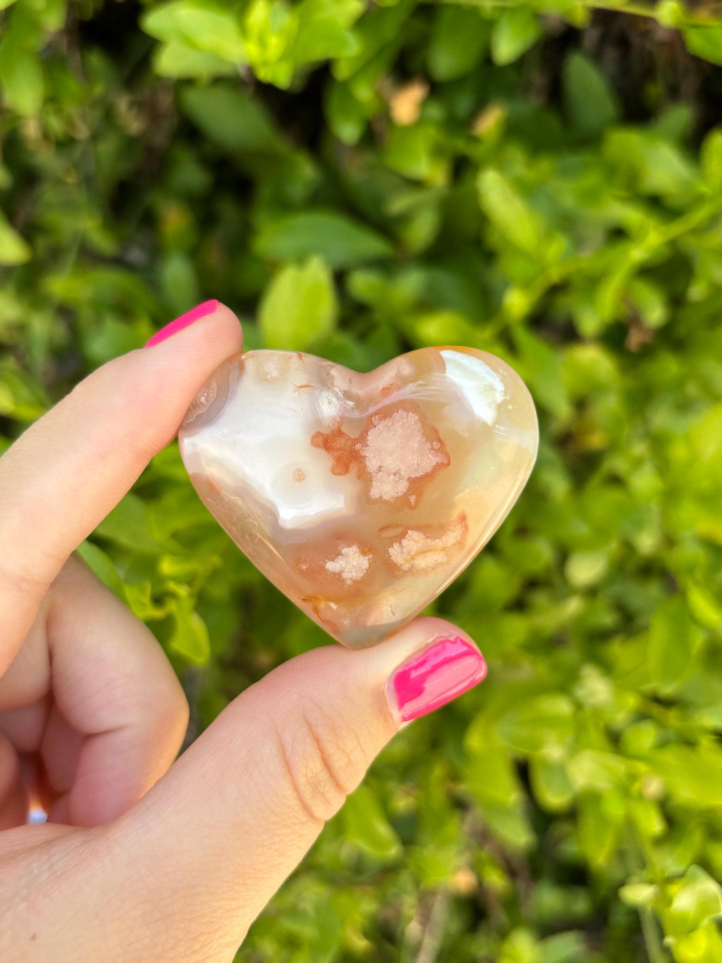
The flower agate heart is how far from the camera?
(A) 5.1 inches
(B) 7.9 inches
(B)
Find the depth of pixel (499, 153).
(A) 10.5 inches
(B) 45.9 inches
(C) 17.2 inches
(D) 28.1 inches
(A)
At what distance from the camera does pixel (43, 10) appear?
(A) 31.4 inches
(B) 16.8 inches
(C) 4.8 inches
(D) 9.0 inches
(D)
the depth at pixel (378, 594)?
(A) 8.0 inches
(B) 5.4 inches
(A)
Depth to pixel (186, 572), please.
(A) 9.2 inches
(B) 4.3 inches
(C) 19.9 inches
(A)
